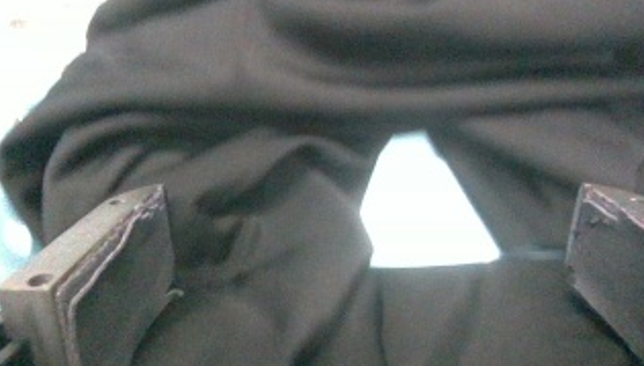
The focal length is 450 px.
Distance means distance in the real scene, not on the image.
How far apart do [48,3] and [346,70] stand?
0.090 m

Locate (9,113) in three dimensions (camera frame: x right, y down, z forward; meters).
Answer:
(-0.093, -0.021, 0.130)

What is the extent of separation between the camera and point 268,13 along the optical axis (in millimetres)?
102

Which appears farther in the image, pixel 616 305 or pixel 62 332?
pixel 616 305

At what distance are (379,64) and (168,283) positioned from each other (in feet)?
0.220

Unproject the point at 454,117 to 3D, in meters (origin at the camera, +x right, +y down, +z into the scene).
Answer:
(0.033, -0.016, 0.108)

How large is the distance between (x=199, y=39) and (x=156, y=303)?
0.059 m

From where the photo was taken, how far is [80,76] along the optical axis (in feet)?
0.349

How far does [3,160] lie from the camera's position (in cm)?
9.6

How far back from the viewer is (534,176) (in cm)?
10.7

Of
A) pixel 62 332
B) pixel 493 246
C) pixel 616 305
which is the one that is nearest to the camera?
pixel 62 332

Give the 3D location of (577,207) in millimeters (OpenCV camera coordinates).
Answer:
(52, 5, 90)

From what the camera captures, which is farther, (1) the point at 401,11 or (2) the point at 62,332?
(1) the point at 401,11

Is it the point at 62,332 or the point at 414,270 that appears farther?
the point at 414,270

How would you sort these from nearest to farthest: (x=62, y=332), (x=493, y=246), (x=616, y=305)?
(x=62, y=332)
(x=616, y=305)
(x=493, y=246)

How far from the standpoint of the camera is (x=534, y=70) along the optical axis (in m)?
0.103

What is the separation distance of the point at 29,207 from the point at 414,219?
0.284 ft

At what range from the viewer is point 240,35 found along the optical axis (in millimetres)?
101

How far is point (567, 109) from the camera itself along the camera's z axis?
10.7cm

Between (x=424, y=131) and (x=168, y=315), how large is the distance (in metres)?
0.073

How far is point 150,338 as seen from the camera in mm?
86

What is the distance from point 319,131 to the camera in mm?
107

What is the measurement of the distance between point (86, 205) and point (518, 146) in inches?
3.86
